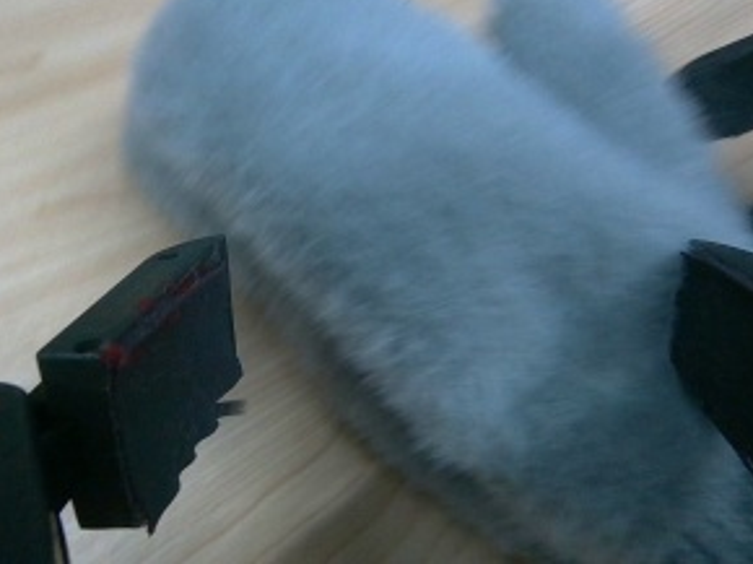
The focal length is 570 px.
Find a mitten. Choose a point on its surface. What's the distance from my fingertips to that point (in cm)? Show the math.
Where the fingertips would meet: pixel (448, 290), depth: about 11.4 cm
Mitten: pixel (460, 240), depth: about 8.7 cm
Forward = object depth - fingertip depth = 8.7 - 11.4 = -2.7 cm
Right of the fingertips: about 0.0 cm
Down from the fingertips: about -0.9 cm
Straight-line distance = sqrt(forward^2 + right^2 + down^2) = sqrt((-2.7)^2 + 0.0^2 + (-0.9)^2) = 2.8 cm
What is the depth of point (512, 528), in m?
0.106
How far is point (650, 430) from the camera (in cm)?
8.3
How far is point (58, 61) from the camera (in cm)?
18.5
